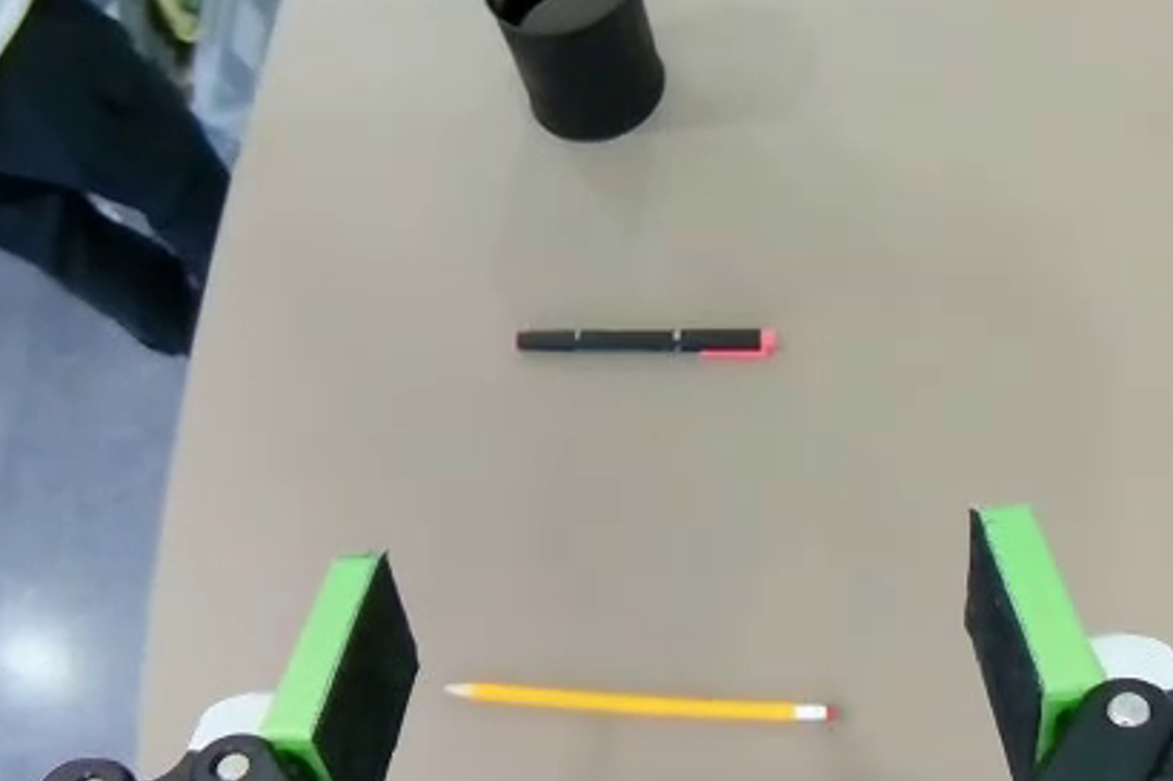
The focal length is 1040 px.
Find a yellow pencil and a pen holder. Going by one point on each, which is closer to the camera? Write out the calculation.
Yellow pencil: at (639, 705), depth ≈ 44.7 cm
Pen holder: at (576, 27), depth ≈ 55.7 cm
Comparison: 44.7 < 55.7
Answer: yellow pencil
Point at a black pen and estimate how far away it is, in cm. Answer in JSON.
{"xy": [639, 339], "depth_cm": 52.6}
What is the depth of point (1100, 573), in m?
0.45
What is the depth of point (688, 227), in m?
0.56
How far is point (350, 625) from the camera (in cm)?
12.9
